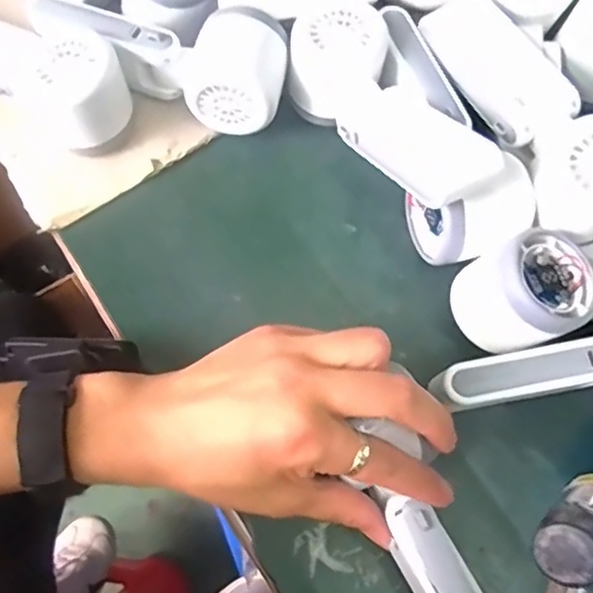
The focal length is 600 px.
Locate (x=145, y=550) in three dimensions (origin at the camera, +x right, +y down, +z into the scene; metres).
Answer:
(-0.275, 0.462, 1.030)

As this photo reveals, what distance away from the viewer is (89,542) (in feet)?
2.78

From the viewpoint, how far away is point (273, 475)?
0.860ft

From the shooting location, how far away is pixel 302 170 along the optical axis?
0.41m

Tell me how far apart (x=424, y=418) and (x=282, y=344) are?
71 millimetres

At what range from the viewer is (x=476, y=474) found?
357 millimetres

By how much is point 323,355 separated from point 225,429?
0.06m

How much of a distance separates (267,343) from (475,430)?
0.15 m

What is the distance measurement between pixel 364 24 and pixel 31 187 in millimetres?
236

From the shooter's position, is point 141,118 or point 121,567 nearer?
point 141,118

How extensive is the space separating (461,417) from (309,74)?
0.748 ft

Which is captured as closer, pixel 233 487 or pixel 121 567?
pixel 233 487

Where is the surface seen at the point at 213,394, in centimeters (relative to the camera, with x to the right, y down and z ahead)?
(-3.9, 4.6, 27.1)

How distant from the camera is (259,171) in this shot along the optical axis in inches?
16.19

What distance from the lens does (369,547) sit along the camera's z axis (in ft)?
1.09

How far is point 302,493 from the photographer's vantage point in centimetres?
27.2

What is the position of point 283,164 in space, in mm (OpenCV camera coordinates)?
(-12, -86, 412)

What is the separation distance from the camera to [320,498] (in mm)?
281

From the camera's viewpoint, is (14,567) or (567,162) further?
(14,567)

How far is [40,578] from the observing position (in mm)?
645

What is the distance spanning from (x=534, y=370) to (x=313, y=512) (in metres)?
0.14

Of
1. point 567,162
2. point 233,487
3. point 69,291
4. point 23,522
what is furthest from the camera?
point 69,291

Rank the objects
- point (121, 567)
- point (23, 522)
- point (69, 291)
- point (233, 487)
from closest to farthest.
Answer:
point (233, 487) < point (23, 522) < point (69, 291) < point (121, 567)
